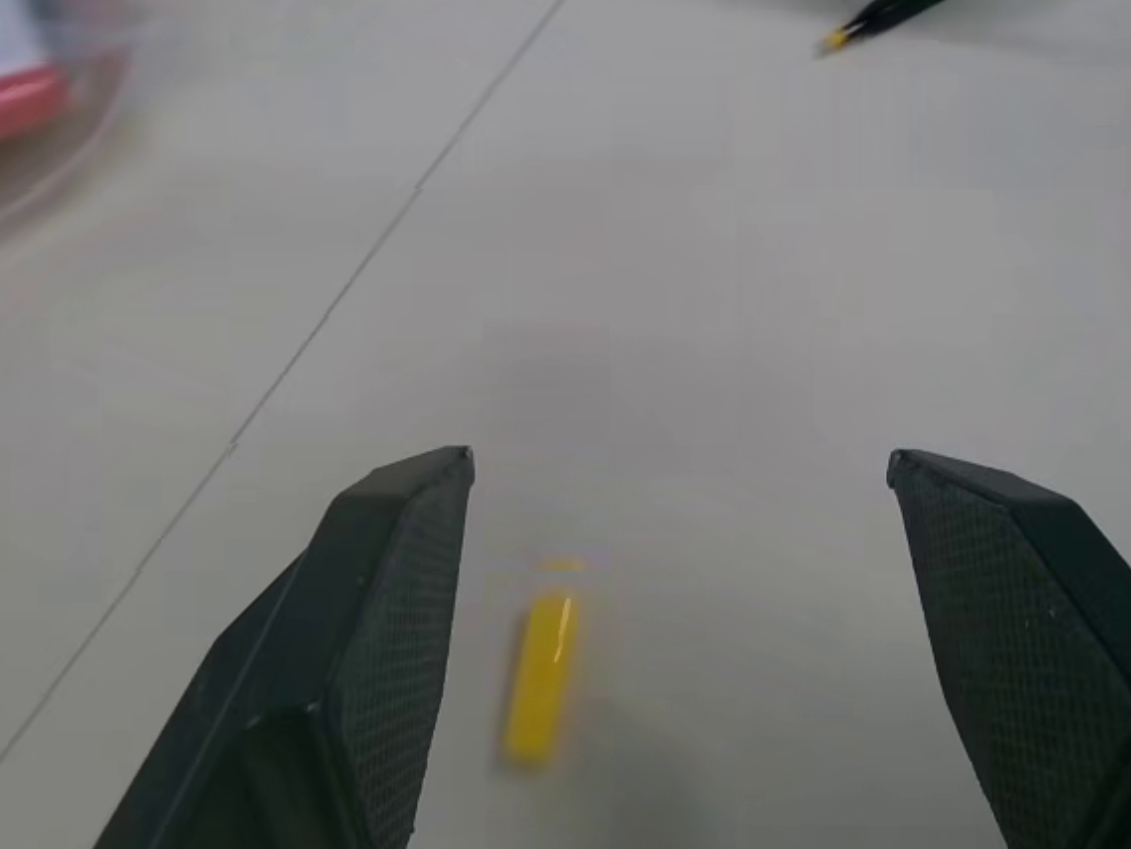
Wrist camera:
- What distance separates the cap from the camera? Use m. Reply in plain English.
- The cap is at a depth of 0.17 metres.
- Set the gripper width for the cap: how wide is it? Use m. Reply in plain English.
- The cap is roughly 0.01 metres across.
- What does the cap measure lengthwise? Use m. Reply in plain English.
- The longest side of the cap is approximately 0.04 metres.
